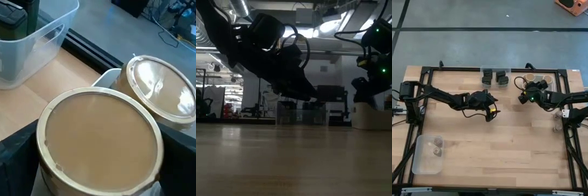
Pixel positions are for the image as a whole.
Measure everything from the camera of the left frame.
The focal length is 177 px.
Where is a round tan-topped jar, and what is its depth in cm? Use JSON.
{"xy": [99, 135], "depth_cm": 8.6}
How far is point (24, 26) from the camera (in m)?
0.180
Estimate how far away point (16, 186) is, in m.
0.067
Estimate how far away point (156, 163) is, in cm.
7.7
